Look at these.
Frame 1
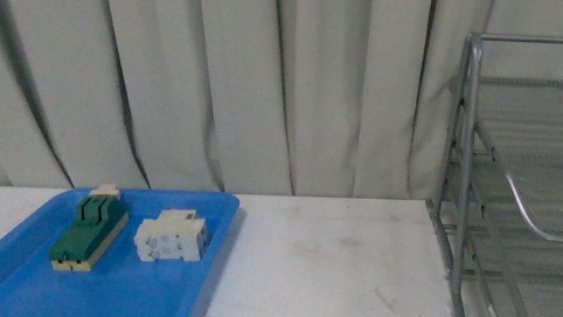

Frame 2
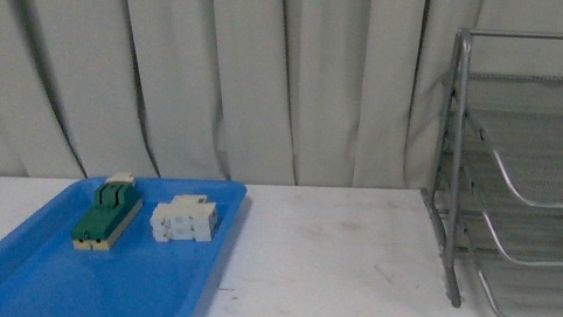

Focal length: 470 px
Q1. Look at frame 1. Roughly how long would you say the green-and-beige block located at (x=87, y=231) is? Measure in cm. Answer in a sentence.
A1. The longest side of the green-and-beige block located at (x=87, y=231) is approximately 12.3 cm.

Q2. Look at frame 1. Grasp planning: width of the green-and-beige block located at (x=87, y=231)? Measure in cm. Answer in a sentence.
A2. The physical width of the green-and-beige block located at (x=87, y=231) comes out to 5.6 cm.

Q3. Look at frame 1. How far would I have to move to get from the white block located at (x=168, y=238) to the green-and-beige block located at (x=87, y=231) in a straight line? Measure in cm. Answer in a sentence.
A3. From the white block located at (x=168, y=238) to the green-and-beige block located at (x=87, y=231) it is 10.8 cm.

